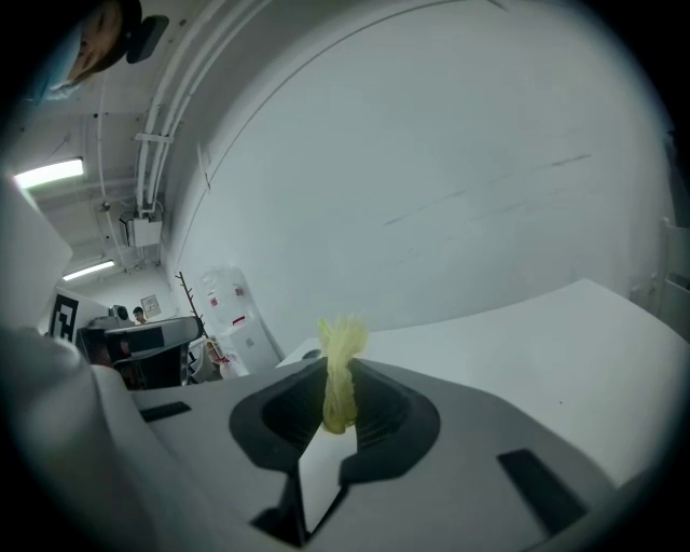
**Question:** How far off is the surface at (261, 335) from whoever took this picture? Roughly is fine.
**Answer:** 117 cm.

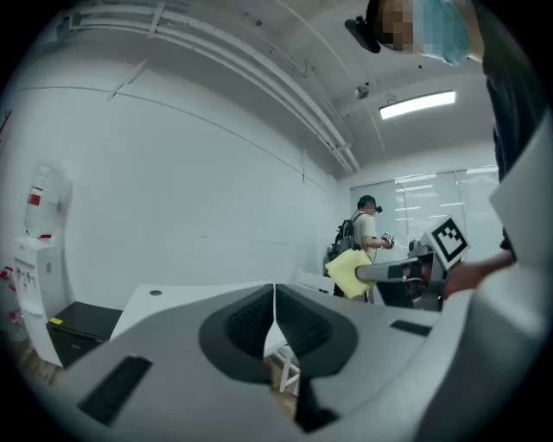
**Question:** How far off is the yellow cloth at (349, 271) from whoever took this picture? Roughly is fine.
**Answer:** 20 cm.

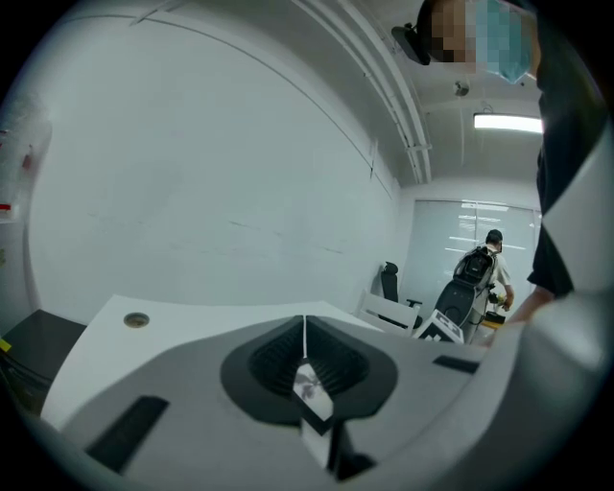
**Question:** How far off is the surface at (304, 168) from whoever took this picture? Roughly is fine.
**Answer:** 91 cm.

